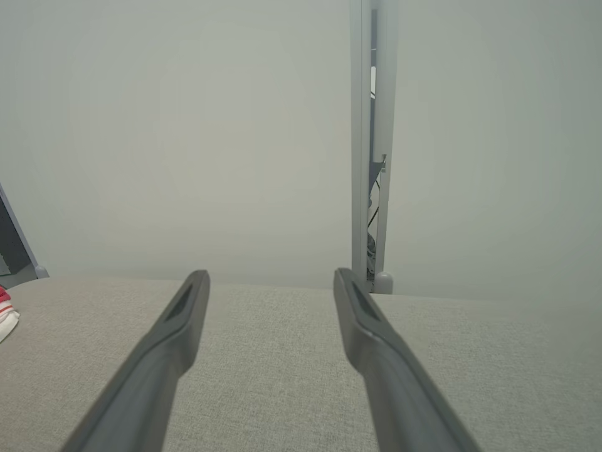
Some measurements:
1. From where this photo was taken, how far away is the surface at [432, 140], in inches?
23.5
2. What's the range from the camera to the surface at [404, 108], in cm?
58.7
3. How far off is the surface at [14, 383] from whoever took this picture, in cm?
27.8
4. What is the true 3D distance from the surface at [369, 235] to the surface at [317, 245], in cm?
11.6
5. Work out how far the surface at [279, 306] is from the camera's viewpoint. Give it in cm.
39.7
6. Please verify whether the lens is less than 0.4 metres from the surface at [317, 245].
no
